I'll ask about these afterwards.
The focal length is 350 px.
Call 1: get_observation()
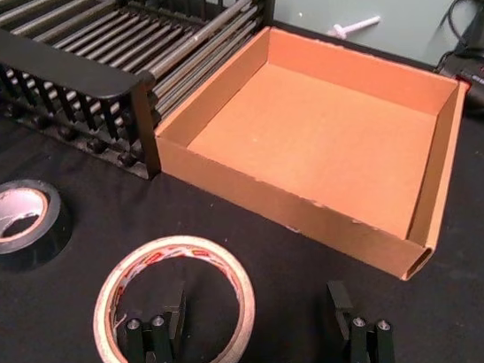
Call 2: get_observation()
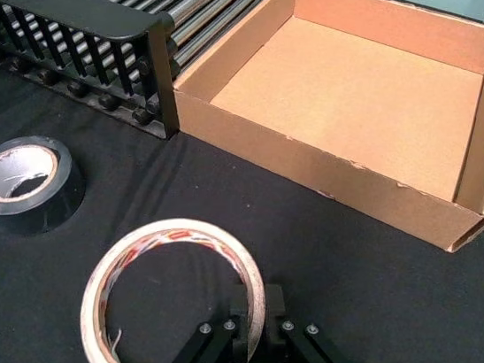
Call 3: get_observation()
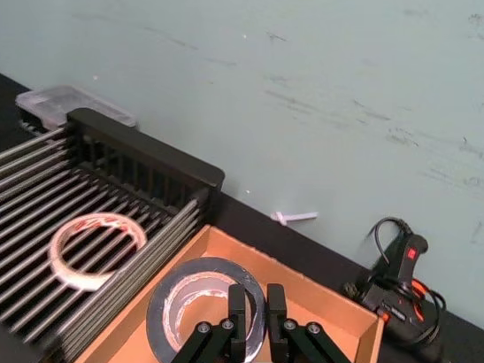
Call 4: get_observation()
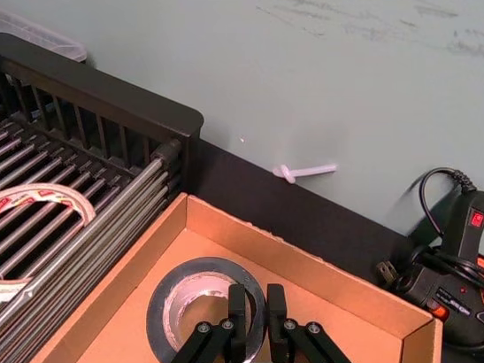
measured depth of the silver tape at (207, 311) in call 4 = 0.247 metres
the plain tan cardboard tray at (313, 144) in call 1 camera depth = 0.310 metres
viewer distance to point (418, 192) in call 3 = 0.366 metres
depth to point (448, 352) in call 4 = 0.249 metres
